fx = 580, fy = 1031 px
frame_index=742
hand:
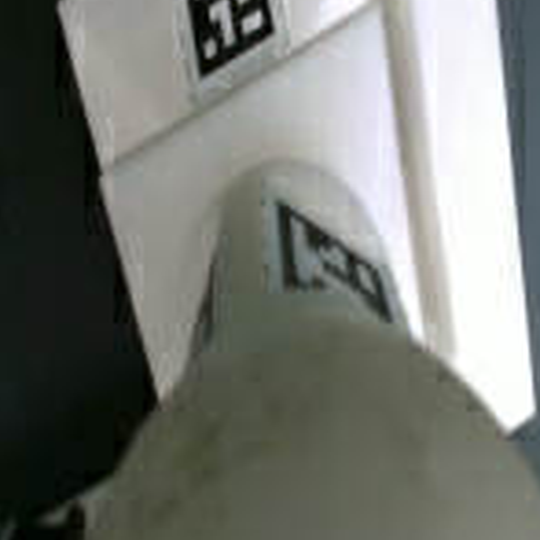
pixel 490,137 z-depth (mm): 150
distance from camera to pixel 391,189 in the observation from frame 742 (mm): 122
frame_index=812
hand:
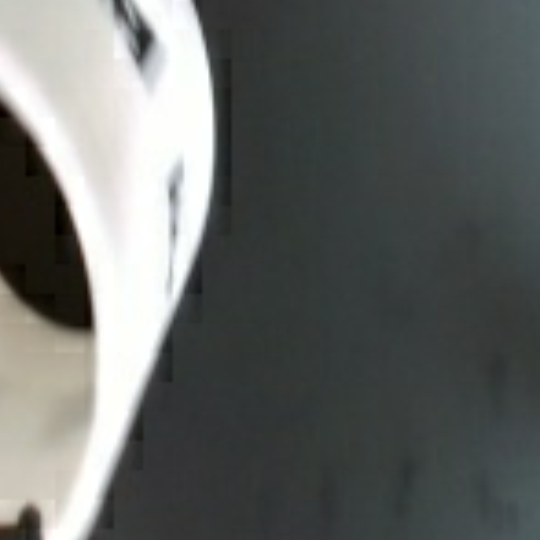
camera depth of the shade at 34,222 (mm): 194
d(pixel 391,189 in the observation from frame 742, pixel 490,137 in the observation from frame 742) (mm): 43
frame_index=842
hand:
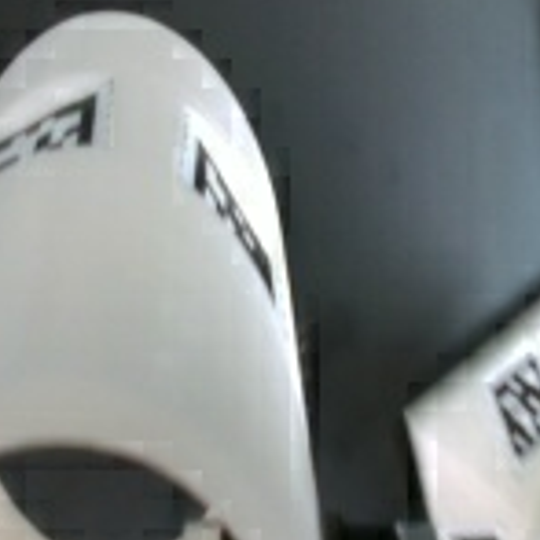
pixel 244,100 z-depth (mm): 229
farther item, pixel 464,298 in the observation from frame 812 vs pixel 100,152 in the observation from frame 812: pixel 464,298 in the observation from frame 812
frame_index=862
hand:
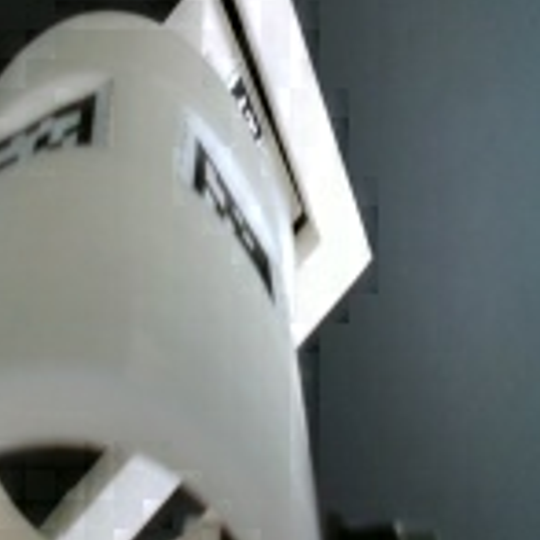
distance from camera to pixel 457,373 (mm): 346
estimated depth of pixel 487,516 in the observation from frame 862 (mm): 363
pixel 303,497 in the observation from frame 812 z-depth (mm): 221
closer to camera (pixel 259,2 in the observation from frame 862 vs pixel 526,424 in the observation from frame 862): pixel 259,2 in the observation from frame 862
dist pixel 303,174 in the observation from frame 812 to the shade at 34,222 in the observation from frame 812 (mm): 91
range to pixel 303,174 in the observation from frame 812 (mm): 199
